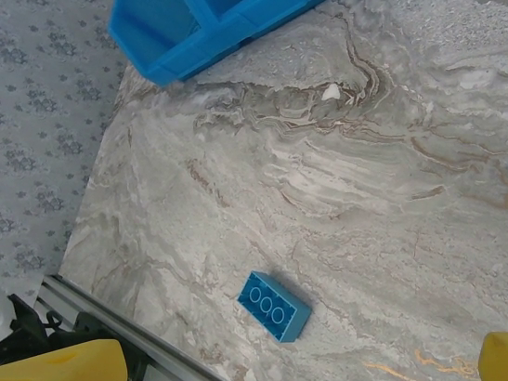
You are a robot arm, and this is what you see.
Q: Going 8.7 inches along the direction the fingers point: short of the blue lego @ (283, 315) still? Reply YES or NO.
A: NO
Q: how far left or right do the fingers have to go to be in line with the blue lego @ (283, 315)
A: Close to 0.5 inches left.
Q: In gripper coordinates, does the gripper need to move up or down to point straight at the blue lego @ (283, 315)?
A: It's down.
